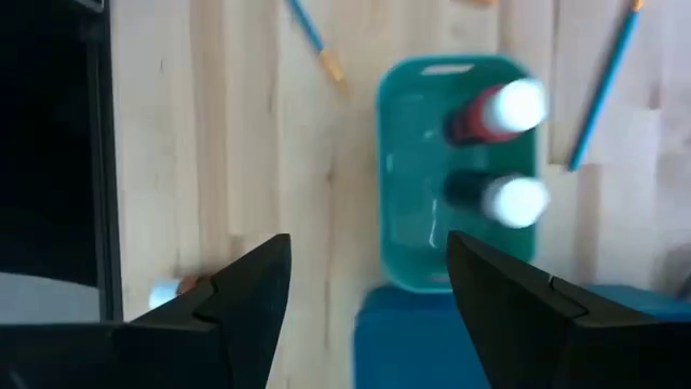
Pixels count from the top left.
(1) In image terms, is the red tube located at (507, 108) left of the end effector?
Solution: no
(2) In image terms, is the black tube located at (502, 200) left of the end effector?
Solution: no
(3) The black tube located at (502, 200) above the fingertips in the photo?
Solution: Yes.
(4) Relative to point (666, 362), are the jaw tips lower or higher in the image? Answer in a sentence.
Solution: In the image, the jaw tips appear higher than point (666, 362).
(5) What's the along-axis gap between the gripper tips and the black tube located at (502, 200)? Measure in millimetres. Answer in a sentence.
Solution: Moving straight along its axis, the tool tip reaches the level of the black tube located at (502, 200) after 79 mm.
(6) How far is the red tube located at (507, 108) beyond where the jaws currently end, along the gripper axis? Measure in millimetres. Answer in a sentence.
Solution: The approach-axis offset between the TCP and the red tube located at (507, 108) is 93 mm.
